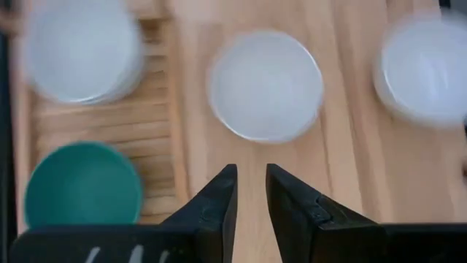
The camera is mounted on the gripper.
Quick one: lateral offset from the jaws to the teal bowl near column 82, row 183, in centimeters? 23.6 cm to the left
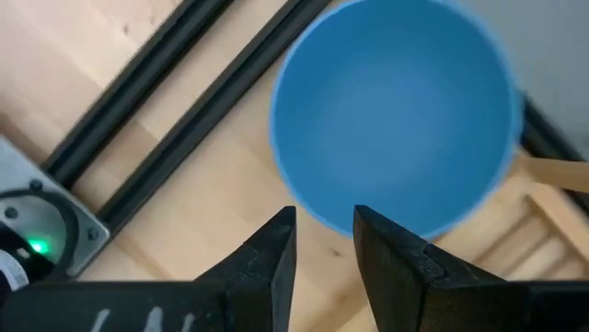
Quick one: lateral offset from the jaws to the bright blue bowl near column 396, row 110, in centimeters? 6.5 cm to the right
